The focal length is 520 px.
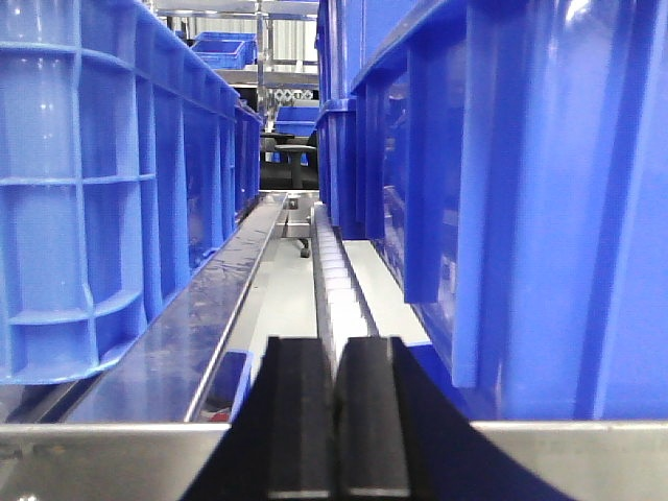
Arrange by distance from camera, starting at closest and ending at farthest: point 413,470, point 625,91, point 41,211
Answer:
1. point 413,470
2. point 625,91
3. point 41,211

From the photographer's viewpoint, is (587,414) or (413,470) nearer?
(413,470)

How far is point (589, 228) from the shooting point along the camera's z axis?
0.586 ft

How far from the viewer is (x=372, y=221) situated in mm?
518

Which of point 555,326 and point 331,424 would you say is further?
point 555,326

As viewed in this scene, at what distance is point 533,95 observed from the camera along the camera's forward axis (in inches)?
6.50

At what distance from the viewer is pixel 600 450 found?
0.603ft

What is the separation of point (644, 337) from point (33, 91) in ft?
0.797

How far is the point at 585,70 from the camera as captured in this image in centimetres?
16.2

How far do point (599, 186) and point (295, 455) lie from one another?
148mm

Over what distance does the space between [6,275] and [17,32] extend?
0.302ft

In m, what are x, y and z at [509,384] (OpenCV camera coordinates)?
(0.066, 0.056, 0.192)

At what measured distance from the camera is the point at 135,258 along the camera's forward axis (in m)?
0.253

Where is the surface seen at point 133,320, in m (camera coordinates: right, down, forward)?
(-0.102, 0.044, 0.264)

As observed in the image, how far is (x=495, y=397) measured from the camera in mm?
202

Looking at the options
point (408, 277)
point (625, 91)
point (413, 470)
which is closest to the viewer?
point (413, 470)

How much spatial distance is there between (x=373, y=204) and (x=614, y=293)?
32.9cm

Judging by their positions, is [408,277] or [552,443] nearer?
[552,443]

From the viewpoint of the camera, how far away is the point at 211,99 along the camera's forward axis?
454 millimetres

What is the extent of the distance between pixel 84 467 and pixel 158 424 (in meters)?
0.027

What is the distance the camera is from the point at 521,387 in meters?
0.191

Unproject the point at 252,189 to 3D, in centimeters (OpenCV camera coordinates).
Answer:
(-13.8, -7.7, 87.0)

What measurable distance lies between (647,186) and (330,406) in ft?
0.466
